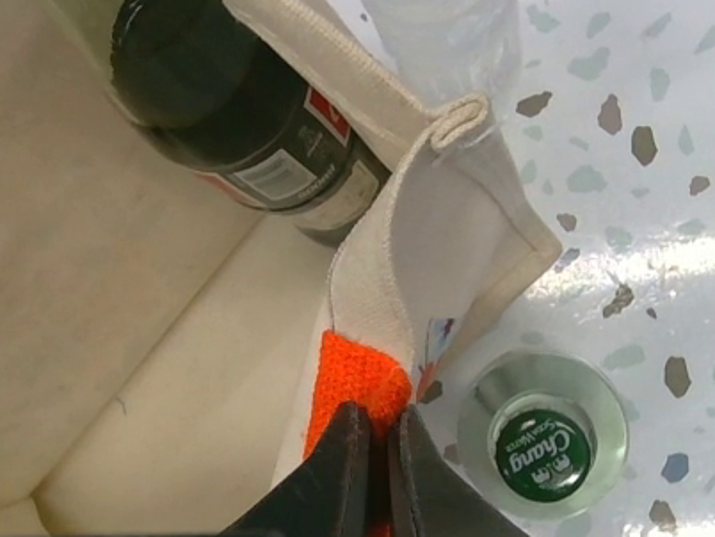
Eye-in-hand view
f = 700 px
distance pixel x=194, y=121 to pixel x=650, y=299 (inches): 10
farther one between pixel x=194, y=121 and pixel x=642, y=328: pixel x=642, y=328
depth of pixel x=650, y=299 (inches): 14
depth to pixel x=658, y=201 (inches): 14
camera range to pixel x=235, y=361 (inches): 16
